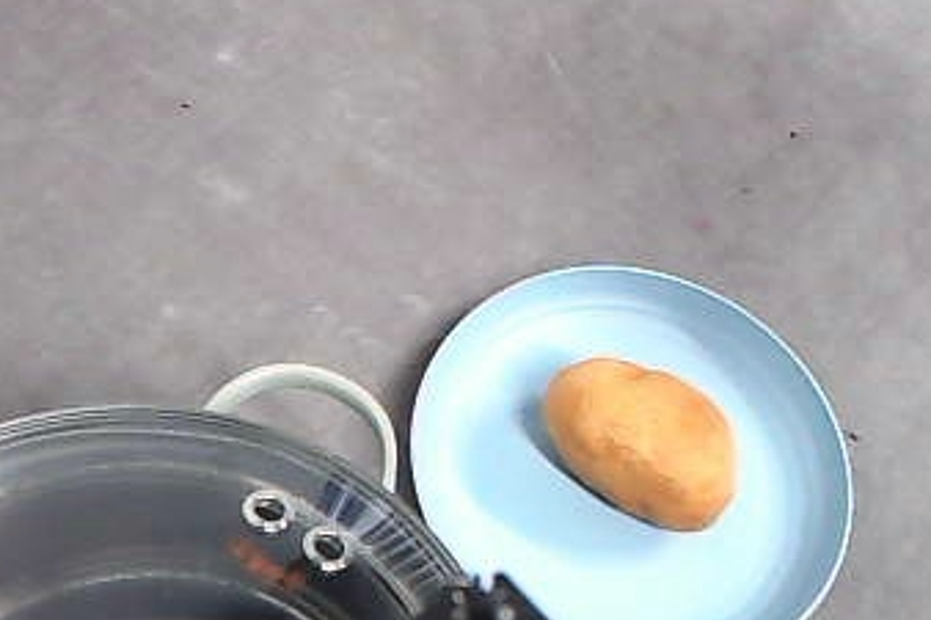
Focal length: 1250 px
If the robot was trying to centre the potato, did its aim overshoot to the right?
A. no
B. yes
A.
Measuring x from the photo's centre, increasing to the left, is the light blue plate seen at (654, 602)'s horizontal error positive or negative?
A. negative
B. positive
A.
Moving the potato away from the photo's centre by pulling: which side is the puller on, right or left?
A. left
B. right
B.
